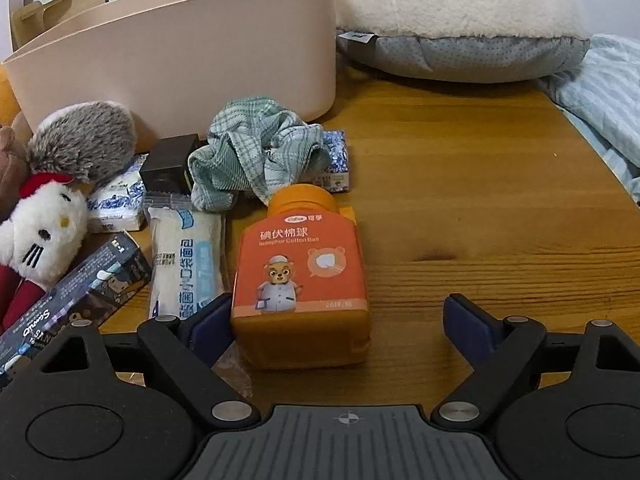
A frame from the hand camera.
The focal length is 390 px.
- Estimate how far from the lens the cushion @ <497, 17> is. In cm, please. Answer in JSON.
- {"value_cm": 26.1}
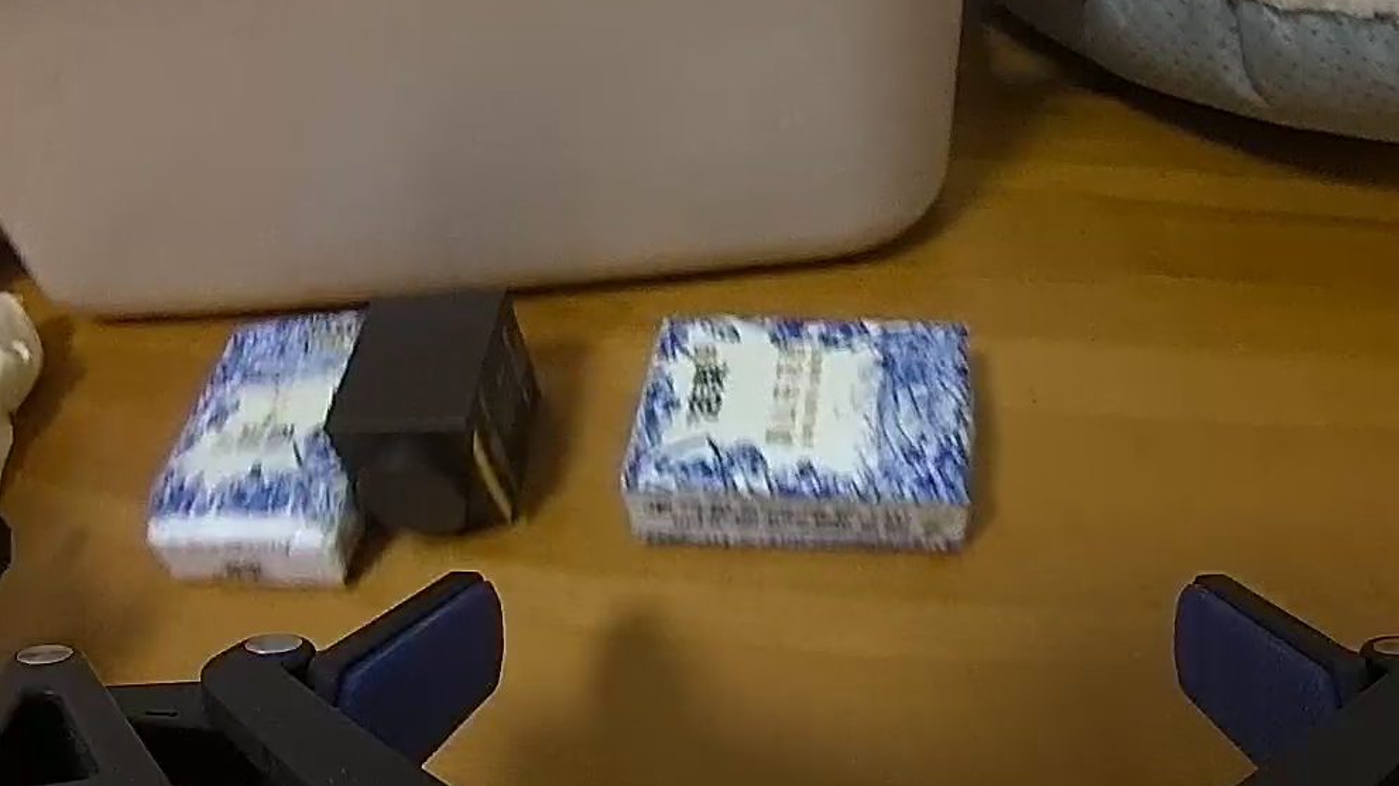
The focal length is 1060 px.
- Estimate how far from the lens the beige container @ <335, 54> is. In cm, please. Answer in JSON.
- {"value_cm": 19.4}
